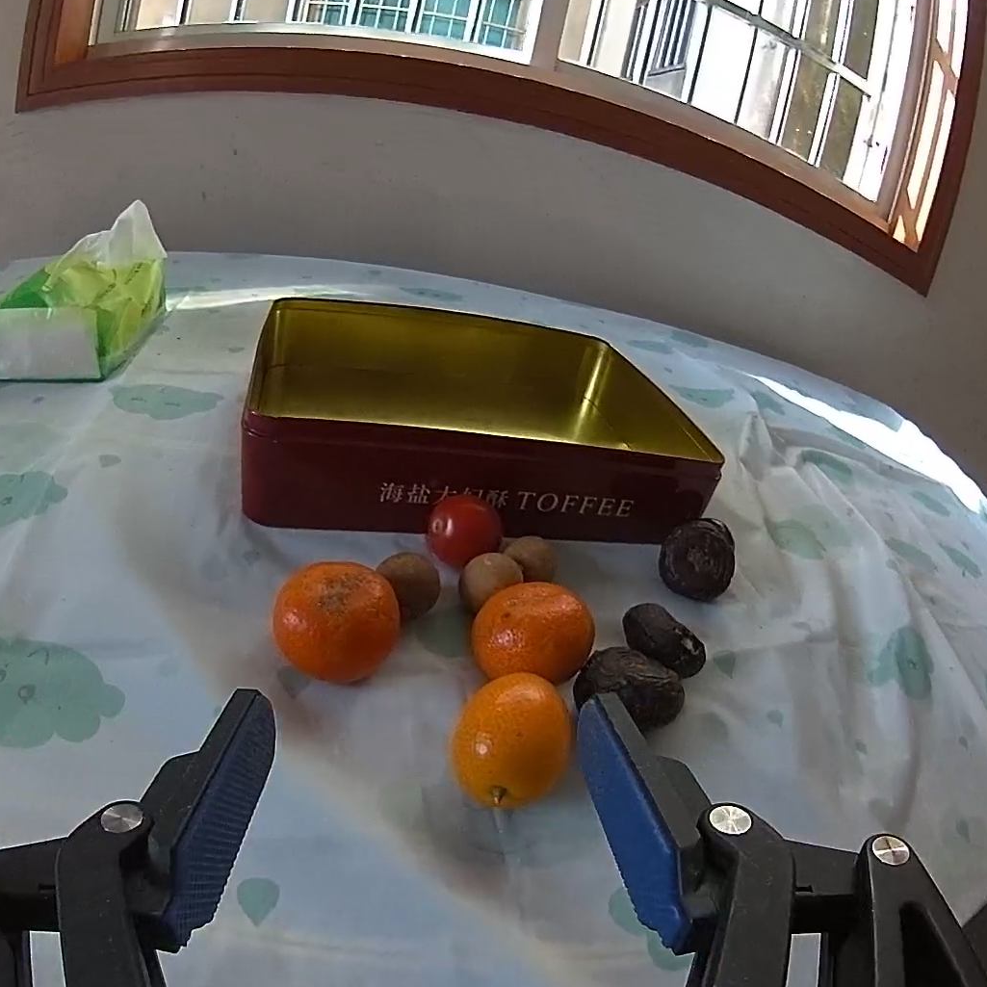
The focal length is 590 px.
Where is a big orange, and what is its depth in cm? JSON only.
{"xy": [333, 612], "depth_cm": 17.8}
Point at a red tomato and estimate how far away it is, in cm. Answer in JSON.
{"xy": [461, 525], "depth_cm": 23.8}
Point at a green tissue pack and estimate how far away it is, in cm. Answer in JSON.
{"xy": [76, 317], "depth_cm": 30.3}
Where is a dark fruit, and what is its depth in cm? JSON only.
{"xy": [654, 630], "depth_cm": 20.8}
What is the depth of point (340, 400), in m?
0.353
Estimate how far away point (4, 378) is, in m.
0.315
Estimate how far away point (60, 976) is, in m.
0.097
